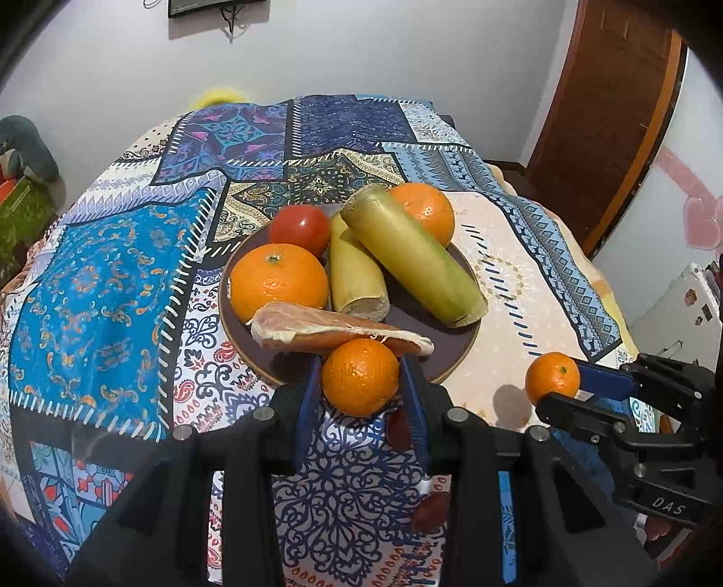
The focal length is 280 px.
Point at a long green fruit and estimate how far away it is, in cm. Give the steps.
Pixel: (400, 243)
Opposite edges: (352, 195), (477, 320)
Span in the image = √((477 − 352)² + (320 − 195)²) = 177 px
True span ≈ 11.3 cm
Depth = focal length × true span ÷ span in the image = 280 × 11.3 ÷ 177 = 17.9 cm
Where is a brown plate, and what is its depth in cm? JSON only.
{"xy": [453, 343], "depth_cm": 17.3}
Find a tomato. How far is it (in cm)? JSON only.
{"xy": [302, 225], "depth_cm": 19.5}
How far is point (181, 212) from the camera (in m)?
0.250
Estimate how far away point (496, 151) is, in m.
1.676
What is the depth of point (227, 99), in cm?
86.8
